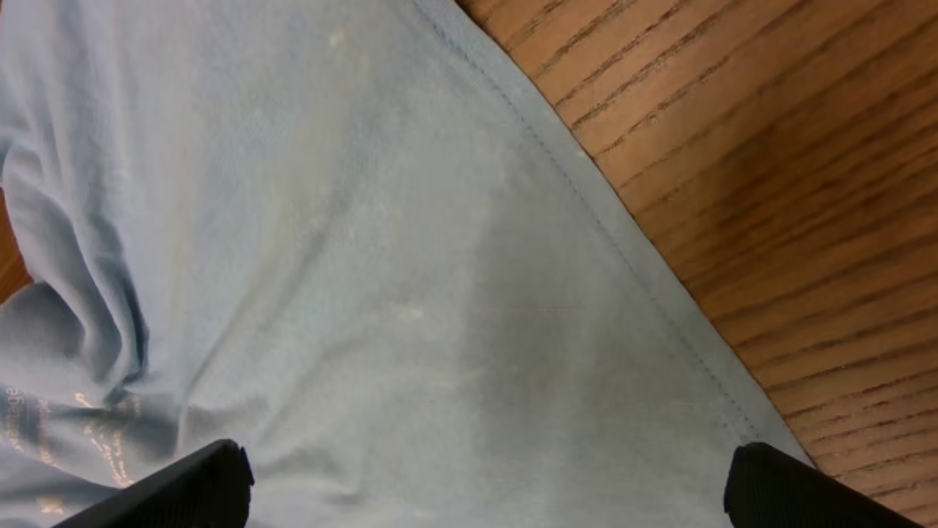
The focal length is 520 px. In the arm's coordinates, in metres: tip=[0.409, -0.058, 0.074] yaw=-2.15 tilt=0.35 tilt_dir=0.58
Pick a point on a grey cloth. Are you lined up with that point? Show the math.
Grey cloth: at (357, 287)
Where the gripper would land: (568, 318)
Gap right in the image: about -0.081 m
Gap up in the image: about 0.002 m
Image right, in the arm's axes = (cos(yaw), sin(yaw)) = (cos(-2.15), sin(-2.15)) = (-0.547, -0.837)
Image up, in the arm's axes = (-sin(yaw), cos(yaw)) = (0.837, -0.547)
Move = gap right * image right + gap up * image up = -0.081 * (-0.547, -0.837) + 0.002 * (0.837, -0.547) = (0.046, 0.067) m
Goal = tip + move = (0.409, -0.058) + (0.046, 0.067) = (0.455, 0.009) m
Distance to move = sqrt(0.046^2 + 0.067^2) = 0.081 m
Lined up (within 0.02 m)? 0.081 >= 0.02, so no
